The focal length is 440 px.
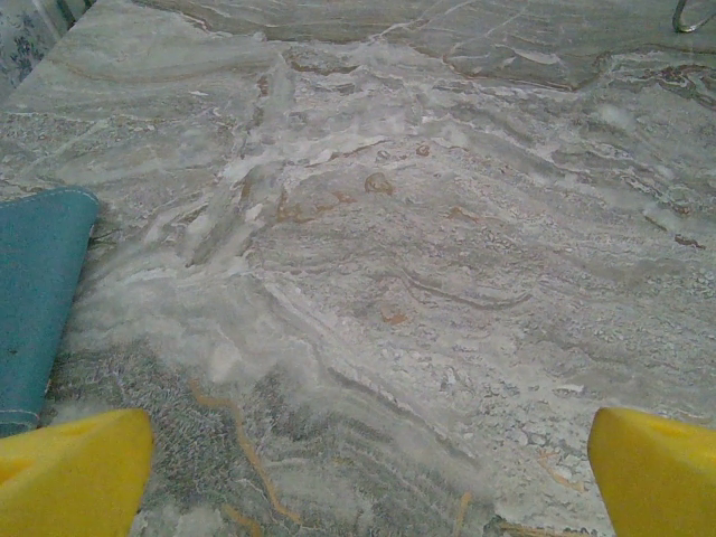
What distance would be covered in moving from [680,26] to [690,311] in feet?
0.771

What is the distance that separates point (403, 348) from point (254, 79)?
8.02 inches

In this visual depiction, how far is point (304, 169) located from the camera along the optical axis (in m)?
0.223

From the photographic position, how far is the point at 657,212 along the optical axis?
198 millimetres

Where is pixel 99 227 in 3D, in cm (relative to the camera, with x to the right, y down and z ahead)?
(-12.4, -1.9, 20.4)

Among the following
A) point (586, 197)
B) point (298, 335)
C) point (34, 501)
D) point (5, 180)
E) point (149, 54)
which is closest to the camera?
point (34, 501)

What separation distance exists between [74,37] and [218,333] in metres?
0.291

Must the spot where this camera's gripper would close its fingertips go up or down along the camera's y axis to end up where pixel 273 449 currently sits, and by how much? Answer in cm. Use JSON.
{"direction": "down", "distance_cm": 2.4}

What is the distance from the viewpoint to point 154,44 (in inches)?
12.14

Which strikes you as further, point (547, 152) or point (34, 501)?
point (547, 152)

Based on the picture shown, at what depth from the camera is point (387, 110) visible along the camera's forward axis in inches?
9.88

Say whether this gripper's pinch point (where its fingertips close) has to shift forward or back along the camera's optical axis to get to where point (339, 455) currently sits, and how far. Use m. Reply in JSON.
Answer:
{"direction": "forward", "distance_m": 0.048}

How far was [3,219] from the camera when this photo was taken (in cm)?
18.6

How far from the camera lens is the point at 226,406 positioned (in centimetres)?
15.2

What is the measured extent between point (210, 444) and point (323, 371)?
0.145 feet

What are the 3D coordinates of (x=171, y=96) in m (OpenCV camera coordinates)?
(-0.118, -0.106, 0.268)

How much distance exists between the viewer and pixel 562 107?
0.247 m

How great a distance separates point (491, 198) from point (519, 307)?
5.9 centimetres

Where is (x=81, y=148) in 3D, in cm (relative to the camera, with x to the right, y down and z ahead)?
(-15.7, -6.7, 24.1)

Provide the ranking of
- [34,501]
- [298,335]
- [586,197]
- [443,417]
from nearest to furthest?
[34,501], [443,417], [298,335], [586,197]

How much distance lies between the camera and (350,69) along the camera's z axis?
278 mm

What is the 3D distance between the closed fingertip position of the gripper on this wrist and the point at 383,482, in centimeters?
5.4

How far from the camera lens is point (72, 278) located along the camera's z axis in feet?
0.566

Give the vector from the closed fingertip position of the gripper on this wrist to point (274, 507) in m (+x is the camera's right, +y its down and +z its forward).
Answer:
(-0.028, 0.038, 0.040)

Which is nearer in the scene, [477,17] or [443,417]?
[443,417]

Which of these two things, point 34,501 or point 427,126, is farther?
point 427,126

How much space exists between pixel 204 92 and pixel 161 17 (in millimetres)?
120
